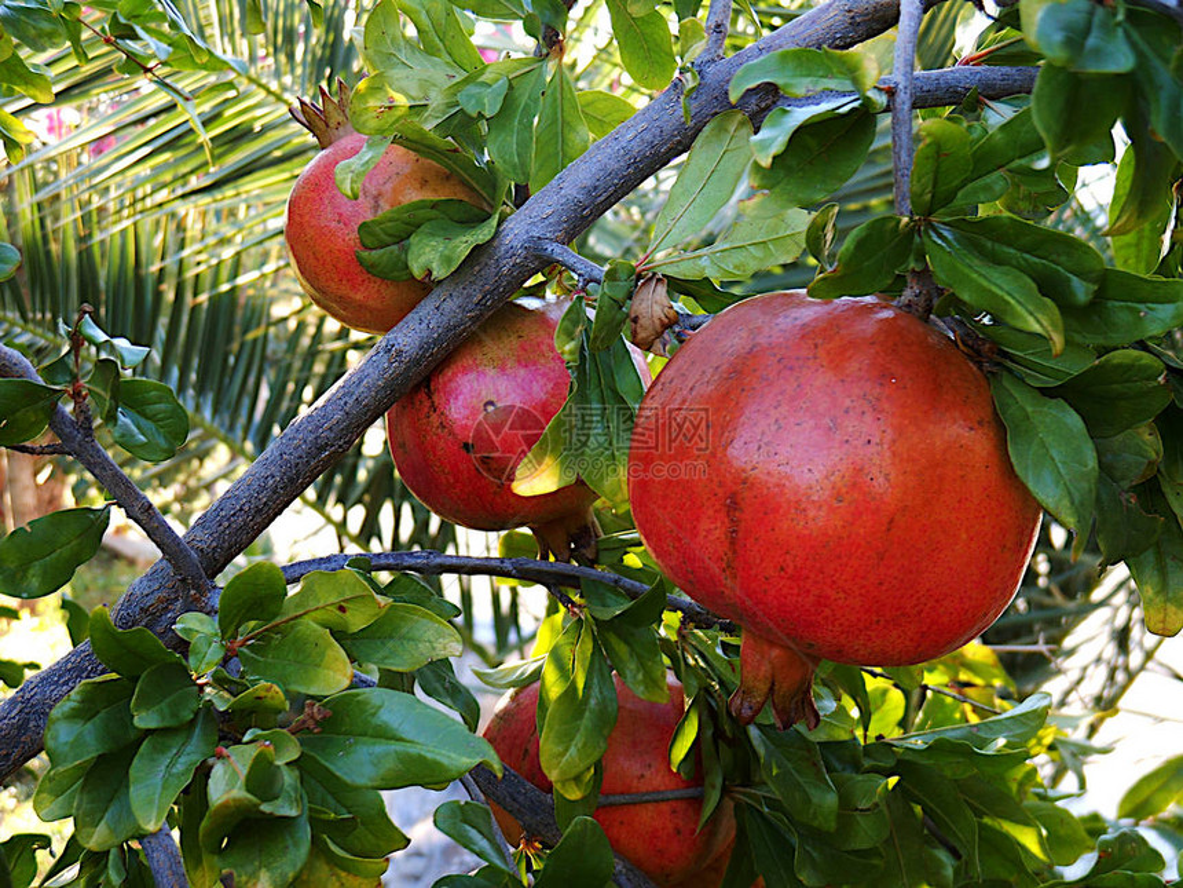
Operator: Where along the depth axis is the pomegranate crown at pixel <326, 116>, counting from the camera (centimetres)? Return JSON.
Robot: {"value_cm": 55.8}
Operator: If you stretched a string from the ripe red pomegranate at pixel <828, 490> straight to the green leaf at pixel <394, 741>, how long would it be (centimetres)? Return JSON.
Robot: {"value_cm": 12.0}
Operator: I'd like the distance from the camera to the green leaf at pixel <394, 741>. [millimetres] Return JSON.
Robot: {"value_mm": 403}
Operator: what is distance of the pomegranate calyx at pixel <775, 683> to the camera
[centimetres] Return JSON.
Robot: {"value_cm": 44.1}
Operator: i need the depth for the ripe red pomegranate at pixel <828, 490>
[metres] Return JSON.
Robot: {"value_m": 0.388}
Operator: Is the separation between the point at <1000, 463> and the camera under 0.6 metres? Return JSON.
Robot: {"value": true}
